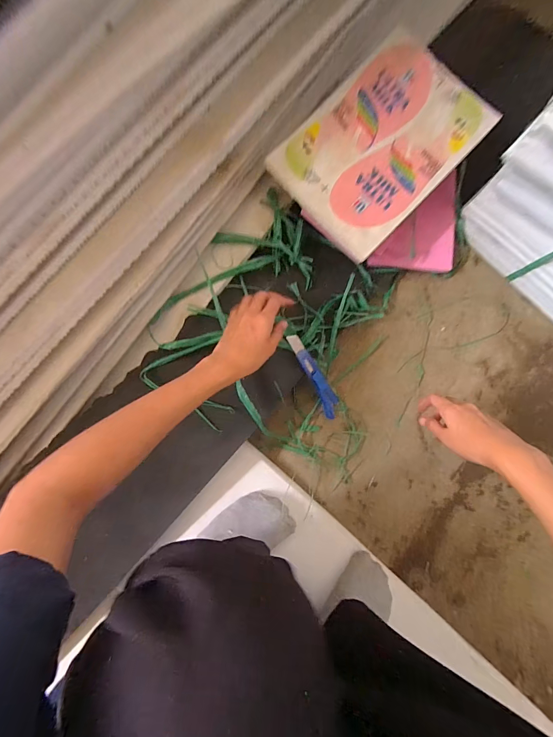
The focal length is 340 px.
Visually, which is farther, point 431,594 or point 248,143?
point 431,594

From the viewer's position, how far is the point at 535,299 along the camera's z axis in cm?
57.2

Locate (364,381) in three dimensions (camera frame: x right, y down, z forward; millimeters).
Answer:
(149, 23, 575)

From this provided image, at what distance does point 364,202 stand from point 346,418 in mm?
331

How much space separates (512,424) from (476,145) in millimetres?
438

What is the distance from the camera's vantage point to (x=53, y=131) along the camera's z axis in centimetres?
37.1

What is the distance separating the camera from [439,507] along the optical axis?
0.560 meters

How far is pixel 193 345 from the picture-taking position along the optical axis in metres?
0.493

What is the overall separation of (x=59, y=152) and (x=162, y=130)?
12.5cm

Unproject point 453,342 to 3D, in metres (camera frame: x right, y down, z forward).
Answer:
(0.299, -0.044, 0.573)

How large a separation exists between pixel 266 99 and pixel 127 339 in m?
0.384

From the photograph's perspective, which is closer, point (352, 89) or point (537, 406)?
point (352, 89)

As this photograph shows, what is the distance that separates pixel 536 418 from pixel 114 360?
27.04 inches

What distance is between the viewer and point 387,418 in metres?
0.569

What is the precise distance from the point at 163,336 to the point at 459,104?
53.8cm

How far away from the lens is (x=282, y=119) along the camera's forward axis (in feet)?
1.641

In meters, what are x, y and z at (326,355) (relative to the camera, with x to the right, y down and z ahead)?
(0.079, -0.020, 0.539)

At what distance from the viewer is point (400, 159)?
0.488 meters

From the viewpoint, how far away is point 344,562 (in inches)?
20.44

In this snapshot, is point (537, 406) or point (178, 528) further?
point (537, 406)

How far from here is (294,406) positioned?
1.852 feet
